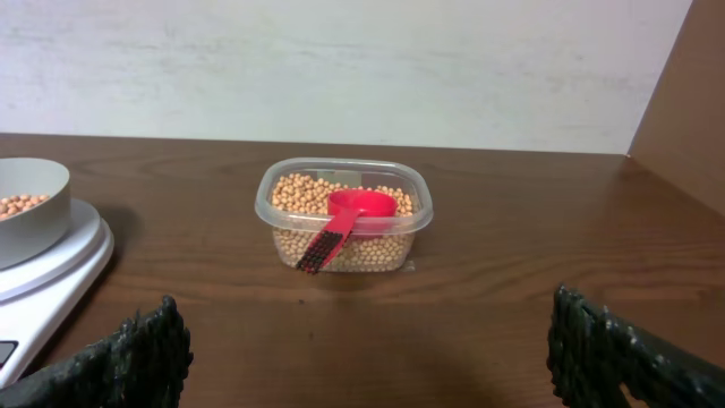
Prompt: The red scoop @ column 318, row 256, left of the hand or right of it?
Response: left

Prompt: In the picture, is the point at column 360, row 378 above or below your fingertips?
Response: below

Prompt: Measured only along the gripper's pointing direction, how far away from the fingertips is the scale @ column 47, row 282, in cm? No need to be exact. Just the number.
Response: 16

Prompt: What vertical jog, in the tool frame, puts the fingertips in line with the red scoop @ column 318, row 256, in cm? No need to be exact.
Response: 6 down

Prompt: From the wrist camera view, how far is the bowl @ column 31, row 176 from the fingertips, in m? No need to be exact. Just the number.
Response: 0.38

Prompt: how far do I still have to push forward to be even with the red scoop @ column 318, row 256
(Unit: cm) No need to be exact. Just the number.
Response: 13

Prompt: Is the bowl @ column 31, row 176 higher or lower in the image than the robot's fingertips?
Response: higher

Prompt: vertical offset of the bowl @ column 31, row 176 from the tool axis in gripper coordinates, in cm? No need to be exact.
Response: 4 down

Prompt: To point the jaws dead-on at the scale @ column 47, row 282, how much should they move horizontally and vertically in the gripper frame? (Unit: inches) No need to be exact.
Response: 10 to the left and 4 down

